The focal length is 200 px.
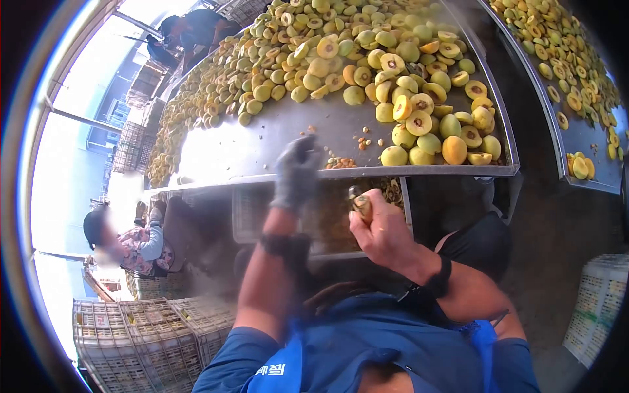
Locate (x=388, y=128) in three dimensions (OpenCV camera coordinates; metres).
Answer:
(0.142, -0.182, 0.472)

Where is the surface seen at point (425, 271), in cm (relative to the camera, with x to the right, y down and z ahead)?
(14.6, 11.1, 27.6)

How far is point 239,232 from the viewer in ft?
2.771

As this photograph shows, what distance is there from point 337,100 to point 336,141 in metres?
0.145

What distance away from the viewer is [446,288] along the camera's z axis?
26.4cm

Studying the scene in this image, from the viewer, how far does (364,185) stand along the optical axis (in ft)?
2.443

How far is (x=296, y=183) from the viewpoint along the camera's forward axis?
343mm

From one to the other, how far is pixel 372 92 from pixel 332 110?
13.1cm

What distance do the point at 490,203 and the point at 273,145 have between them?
2.586 feet

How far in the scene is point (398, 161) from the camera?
1.473ft

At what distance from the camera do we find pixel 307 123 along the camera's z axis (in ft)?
1.849

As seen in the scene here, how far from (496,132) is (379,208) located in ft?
1.279

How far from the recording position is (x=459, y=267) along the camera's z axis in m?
0.274

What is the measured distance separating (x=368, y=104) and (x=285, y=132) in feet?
0.877

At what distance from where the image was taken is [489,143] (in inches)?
13.59

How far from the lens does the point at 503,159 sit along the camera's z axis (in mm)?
342

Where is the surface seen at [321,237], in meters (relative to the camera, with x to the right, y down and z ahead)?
(-0.039, 0.140, 0.756)

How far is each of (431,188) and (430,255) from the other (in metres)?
0.522

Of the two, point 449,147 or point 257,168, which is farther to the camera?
point 257,168
